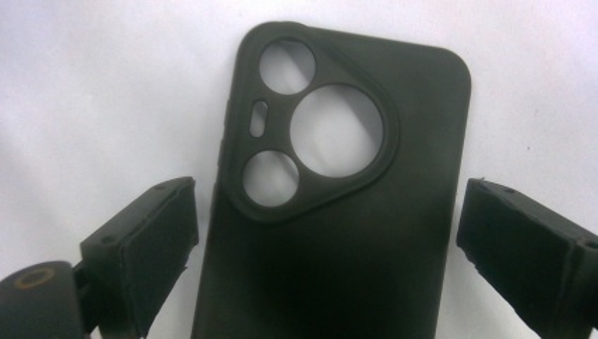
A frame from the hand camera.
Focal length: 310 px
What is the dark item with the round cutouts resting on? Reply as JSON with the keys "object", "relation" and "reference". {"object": "phone case", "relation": "on", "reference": "white surface"}
Is the case near <339, 233> nearer than 5 centimeters to the camera or not? Reply YES or NO. NO
Tell me if pixel <433, 47> is beyond 7 centimeters from the camera. Reply YES or NO. YES
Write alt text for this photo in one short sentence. A dark phone case with camera cutouts lies on a white surface between two black gripper jaws.
Give the depth of pixel <470, 221> relative to the camera. Use cm. A rough figure will do. Tell me briefly. 9 centimeters or so.
Depth estimate for pixel <556, 307>, please. Use cm. A rough figure will do. Answer in a sentence. The depth is 6 centimeters.
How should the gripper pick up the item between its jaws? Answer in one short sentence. Close the jaws gently on its two long sides so that it doesn't bend.
